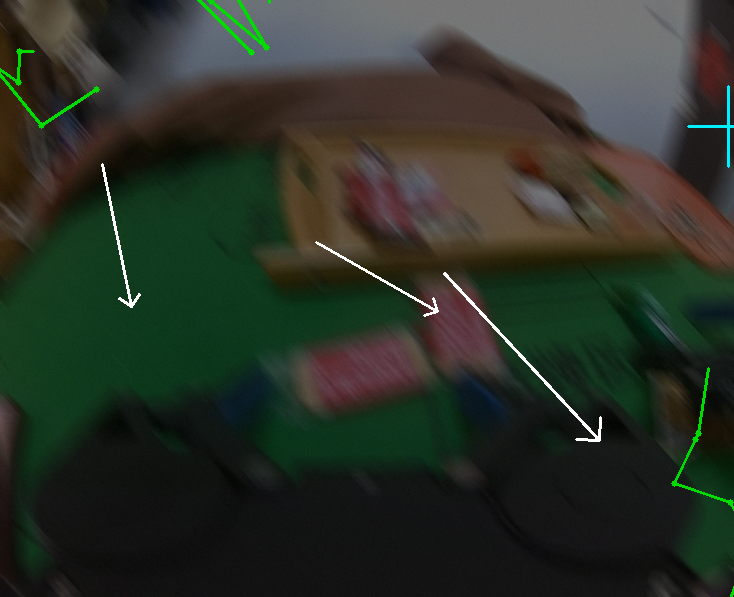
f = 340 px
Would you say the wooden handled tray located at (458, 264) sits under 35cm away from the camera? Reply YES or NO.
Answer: YES.
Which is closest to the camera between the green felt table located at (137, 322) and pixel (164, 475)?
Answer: Pixel (164, 475).
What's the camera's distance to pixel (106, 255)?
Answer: 24.4cm.
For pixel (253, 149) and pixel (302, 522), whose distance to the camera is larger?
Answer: Pixel (253, 149).
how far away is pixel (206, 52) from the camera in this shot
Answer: 70.2cm.
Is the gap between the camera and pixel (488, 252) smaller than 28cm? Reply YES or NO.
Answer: YES.
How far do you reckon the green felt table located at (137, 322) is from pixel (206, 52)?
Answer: 89.8cm.
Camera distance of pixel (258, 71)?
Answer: 76.9cm.
